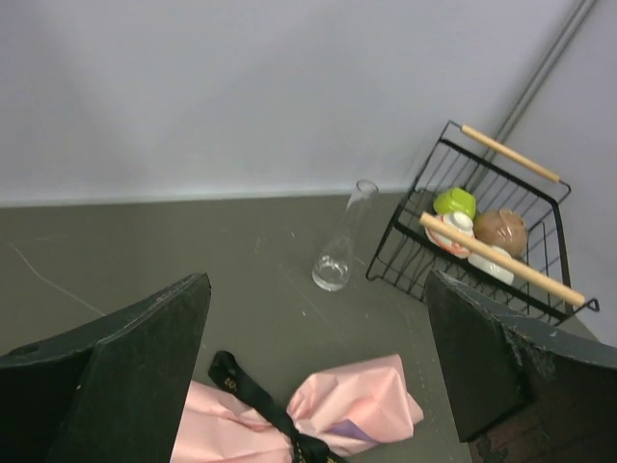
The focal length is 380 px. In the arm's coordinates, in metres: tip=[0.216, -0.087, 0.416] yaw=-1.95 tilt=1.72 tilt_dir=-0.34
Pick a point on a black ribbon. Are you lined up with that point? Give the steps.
Black ribbon: pixel (226, 371)
Where the gripper would land if lowered vertically: below the picture
Gap right in the picture ≈ -0.035 m
Gap up in the picture ≈ 0.163 m
Picture right, in the arm's axes = (cos(yaw), sin(yaw)) = (cos(-1.95), sin(-1.95)) = (-0.370, -0.929)
Picture up, in the arm's axes = (-sin(yaw), cos(yaw)) = (0.929, -0.370)
Move = gap right × picture right + gap up × picture up = -0.035 × (-0.370, -0.929) + 0.163 × (0.929, -0.370) = (0.164, -0.028) m
Target = tip + move = (0.216, -0.087) + (0.164, -0.028) = (0.380, -0.115) m
Distance to move = √(0.164² + (-0.028)²) = 0.166 m
Lined up (within 0.02 m)? 0.166 ≥ 0.02, so no
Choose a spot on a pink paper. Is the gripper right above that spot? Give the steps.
Pink paper: pixel (357, 407)
Where the gripper would land if lowered vertically: below the picture
Gap right in the picture ≈ 0.143 m
Gap up in the picture ≈ 0.124 m
Picture right, in the arm's axes = (cos(yaw), sin(yaw)) = (cos(-1.95), sin(-1.95)) = (-0.370, -0.929)
Picture up, in the arm's axes = (-sin(yaw), cos(yaw)) = (0.929, -0.370)
Move = gap right × picture right + gap up × picture up = 0.143 × (-0.370, -0.929) + 0.124 × (0.929, -0.370) = (0.062, -0.179) m
Target = tip + move = (0.216, -0.087) + (0.062, -0.179) = (0.278, -0.266) m
Distance to move = √(0.062² + (-0.179)²) = 0.189 m
Lined up (within 0.02 m)? 0.189 ≥ 0.02, so no
